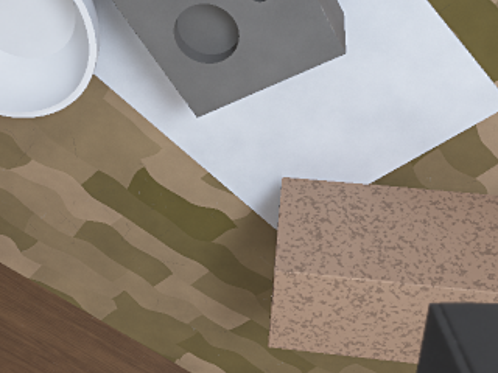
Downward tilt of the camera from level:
48 degrees
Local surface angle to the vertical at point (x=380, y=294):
90 degrees
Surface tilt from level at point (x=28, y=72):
44 degrees
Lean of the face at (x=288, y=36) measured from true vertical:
90 degrees
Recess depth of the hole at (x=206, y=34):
0.4in
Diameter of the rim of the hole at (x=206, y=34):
1.5in
